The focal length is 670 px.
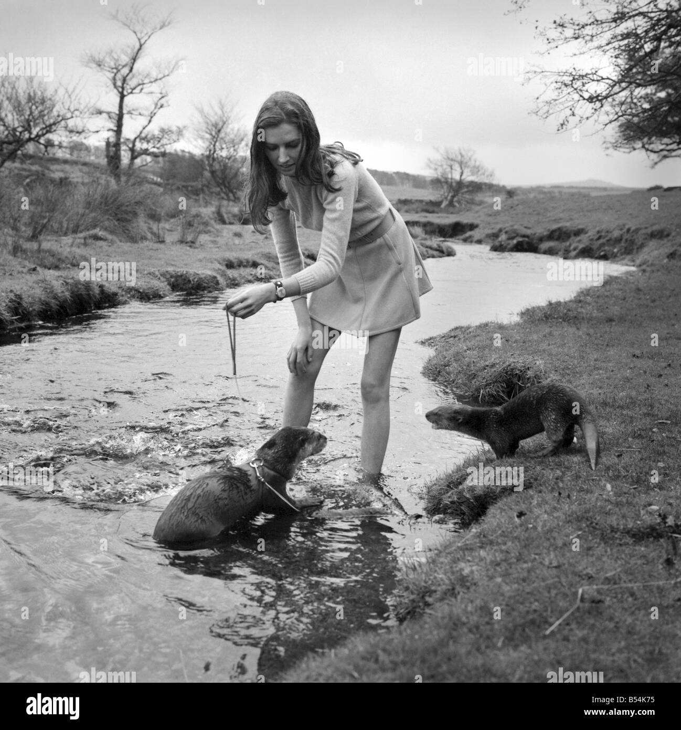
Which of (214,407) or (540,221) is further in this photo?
(540,221)

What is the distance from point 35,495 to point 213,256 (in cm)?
1621

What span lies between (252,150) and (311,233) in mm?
27373

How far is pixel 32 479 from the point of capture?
570 centimetres

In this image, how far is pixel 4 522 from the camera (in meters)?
4.85

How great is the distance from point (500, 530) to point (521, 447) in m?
2.37

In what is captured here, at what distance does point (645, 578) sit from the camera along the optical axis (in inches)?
133

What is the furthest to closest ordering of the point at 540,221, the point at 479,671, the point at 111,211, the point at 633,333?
the point at 540,221, the point at 111,211, the point at 633,333, the point at 479,671

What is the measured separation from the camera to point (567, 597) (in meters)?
3.21

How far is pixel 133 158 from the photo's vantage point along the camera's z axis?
4119cm

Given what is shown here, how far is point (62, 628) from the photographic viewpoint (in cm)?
360

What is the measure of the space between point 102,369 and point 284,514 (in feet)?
17.3

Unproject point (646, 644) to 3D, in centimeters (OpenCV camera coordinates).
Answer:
(130, 118, 285)

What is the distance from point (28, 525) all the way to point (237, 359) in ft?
19.9

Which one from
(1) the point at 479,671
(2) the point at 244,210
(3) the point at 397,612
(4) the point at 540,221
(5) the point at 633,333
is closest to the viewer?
(1) the point at 479,671

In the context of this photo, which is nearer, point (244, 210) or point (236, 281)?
point (244, 210)

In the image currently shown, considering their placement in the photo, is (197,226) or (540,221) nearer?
(197,226)

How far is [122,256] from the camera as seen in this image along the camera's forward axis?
18.6 m

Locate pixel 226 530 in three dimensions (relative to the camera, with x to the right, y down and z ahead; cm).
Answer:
(-81, 117, 477)

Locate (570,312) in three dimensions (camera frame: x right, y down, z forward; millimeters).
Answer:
(4344, -998, 12711)

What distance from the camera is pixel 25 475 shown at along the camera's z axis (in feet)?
18.9

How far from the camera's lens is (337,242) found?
4574mm

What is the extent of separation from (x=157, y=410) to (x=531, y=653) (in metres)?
5.73
